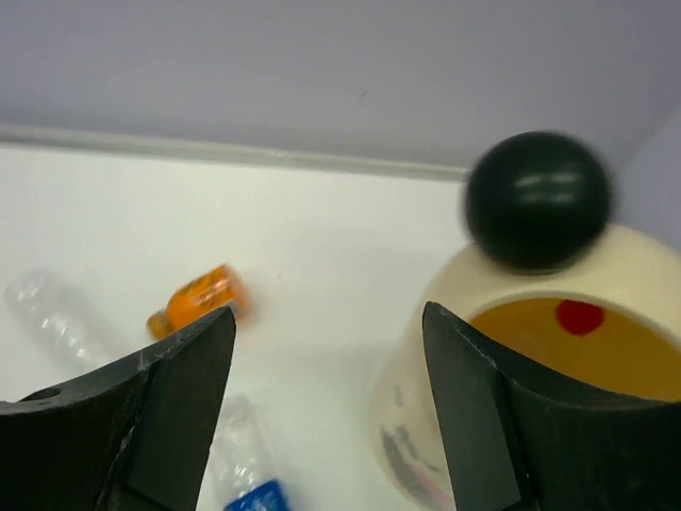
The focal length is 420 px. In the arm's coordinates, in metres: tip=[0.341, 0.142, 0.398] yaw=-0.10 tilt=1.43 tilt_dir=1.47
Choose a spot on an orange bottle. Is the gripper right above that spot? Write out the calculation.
Orange bottle: at (216, 290)
Spot straight below the gripper: (327, 452)
Offset right in the picture ≈ -0.130 m
Offset up in the picture ≈ 0.162 m
Picture right, in the arm's axes = (cos(yaw), sin(yaw)) = (cos(-0.10), sin(-0.10)) = (0.995, -0.100)
Picture up, in the arm's axes = (-sin(yaw), cos(yaw)) = (0.100, 0.995)
Move = offset right · picture right + offset up · picture up = -0.130 · (0.995, -0.100) + 0.162 · (0.100, 0.995) = (-0.113, 0.174) m
New position = tip + move = (0.341, 0.142) + (-0.113, 0.174) = (0.228, 0.316) m
Length of the move = √((-0.113)² + 0.174²) = 0.207 m
Lined up (within 0.02 m)? 0.207 ≥ 0.02, so no
